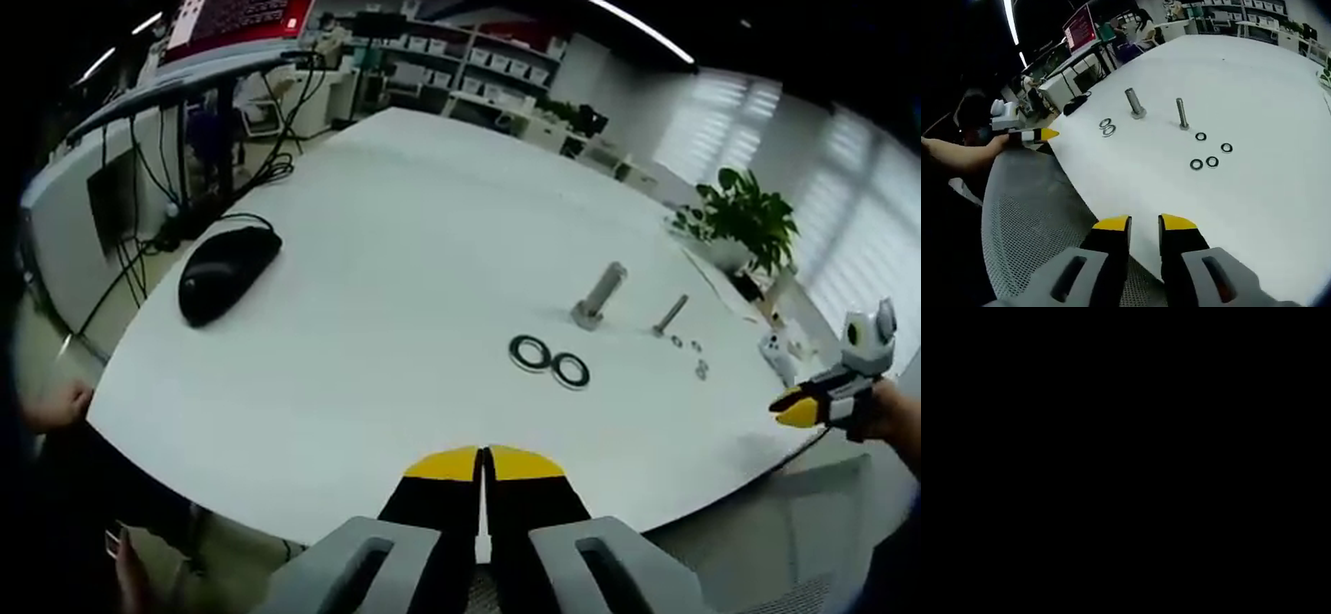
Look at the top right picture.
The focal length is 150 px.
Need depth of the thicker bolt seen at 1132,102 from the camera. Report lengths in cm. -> Looks like 28.3 centimetres.
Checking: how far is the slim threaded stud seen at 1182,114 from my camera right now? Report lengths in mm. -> Maybe 213 millimetres.
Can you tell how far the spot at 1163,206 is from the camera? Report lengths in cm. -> The depth is 17.5 centimetres.
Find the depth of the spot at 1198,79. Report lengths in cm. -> 31.8 centimetres from the camera.
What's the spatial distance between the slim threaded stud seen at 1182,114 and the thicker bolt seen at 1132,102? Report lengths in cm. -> That's roughly 11.1 centimetres.
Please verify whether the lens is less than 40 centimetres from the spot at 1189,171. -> yep
